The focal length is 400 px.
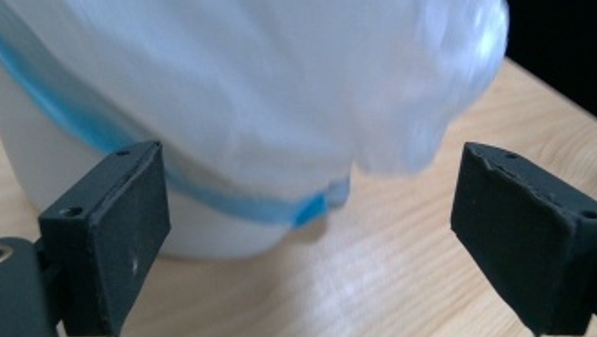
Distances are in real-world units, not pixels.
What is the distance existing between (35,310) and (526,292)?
0.288ft

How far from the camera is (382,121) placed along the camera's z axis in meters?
0.14

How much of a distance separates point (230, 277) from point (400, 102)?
0.15 m

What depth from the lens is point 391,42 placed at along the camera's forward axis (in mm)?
120

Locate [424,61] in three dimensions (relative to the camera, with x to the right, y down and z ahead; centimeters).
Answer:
(4.0, -3.4, 12.6)

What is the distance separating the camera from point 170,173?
0.17 m

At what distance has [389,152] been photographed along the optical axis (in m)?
0.15

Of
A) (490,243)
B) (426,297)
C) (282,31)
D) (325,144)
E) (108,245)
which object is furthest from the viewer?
(426,297)

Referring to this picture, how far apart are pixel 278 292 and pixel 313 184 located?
0.10 m

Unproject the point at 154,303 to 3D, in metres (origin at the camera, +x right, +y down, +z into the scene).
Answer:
(-0.079, 0.074, 0.214)

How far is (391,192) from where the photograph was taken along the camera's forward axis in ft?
1.08

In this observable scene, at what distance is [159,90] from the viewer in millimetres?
120

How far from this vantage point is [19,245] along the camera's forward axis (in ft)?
0.22

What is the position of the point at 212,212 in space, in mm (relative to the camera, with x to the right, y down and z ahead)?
(-43, 22, 197)

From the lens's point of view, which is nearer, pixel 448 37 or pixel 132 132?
pixel 448 37

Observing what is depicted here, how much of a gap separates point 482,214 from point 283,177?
0.08m

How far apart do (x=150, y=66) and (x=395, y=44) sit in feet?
0.24

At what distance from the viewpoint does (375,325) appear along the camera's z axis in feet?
0.79

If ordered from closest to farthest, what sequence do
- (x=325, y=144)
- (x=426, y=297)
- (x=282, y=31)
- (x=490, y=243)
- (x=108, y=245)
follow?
(x=108, y=245) → (x=490, y=243) → (x=282, y=31) → (x=325, y=144) → (x=426, y=297)

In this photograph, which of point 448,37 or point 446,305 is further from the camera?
point 446,305

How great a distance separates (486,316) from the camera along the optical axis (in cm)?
26.9

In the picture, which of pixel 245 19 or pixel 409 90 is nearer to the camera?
pixel 245 19

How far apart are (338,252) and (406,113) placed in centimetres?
15.3
